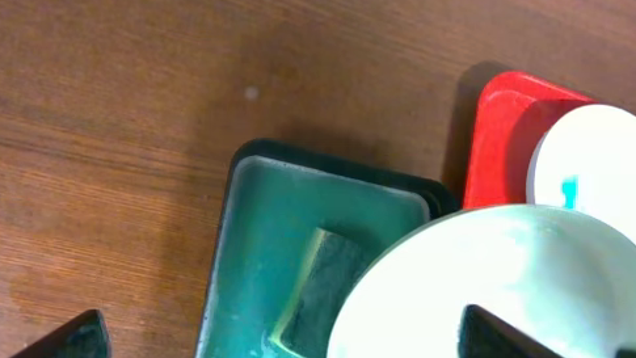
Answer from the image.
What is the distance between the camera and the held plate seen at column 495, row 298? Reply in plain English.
From where the picture was taken, the held plate seen at column 495, row 298 is about 24.7 cm away.
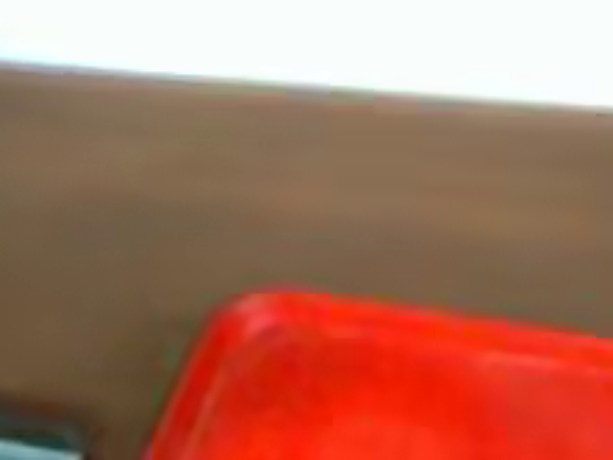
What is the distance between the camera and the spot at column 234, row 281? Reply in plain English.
From where the picture was taken, the spot at column 234, row 281 is about 63.6 cm away.
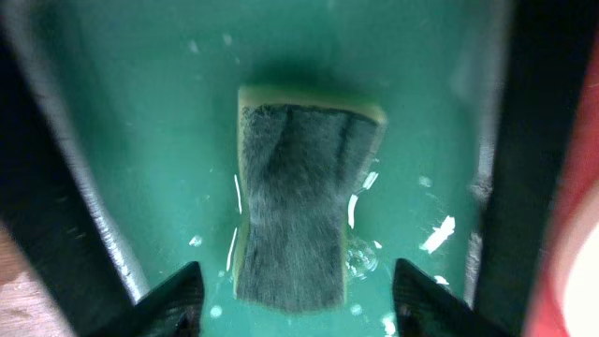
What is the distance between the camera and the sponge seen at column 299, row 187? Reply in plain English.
From where the picture was taken, the sponge seen at column 299, row 187 is about 11.6 cm away.
